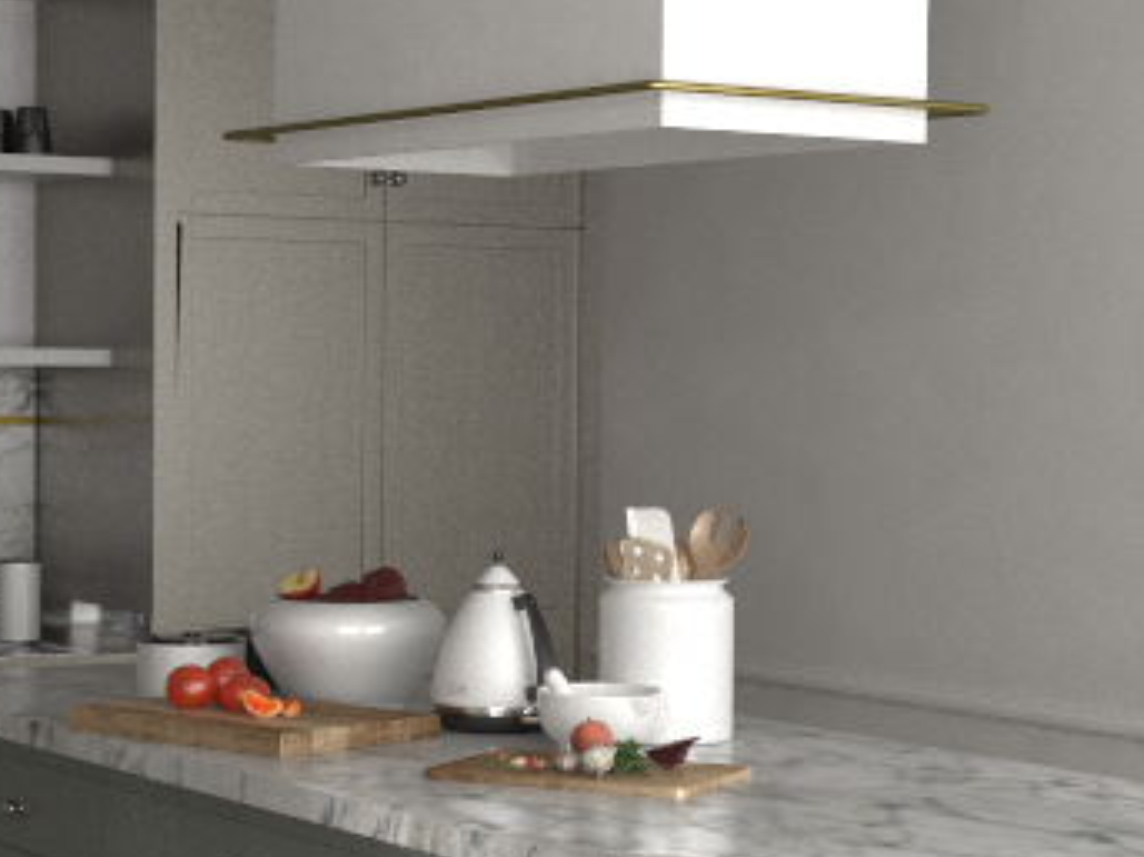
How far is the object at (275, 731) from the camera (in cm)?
385.4
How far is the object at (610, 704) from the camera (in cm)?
369.8
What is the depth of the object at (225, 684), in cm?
384.7
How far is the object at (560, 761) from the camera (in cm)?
345.3
